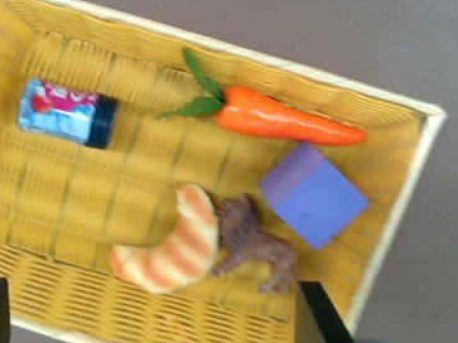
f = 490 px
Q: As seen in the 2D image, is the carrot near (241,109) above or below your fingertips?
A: above
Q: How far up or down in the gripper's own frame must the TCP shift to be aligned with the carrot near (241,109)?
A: 3.4 centimetres up
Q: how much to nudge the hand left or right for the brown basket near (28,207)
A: 14.2 centimetres to the left
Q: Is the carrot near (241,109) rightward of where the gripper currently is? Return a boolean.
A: true
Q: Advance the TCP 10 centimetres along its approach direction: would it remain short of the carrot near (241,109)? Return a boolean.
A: true
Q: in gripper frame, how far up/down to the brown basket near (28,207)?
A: 6.6 centimetres down
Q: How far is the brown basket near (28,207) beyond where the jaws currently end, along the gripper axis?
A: 30.3 centimetres
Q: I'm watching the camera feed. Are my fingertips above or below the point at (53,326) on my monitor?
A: above
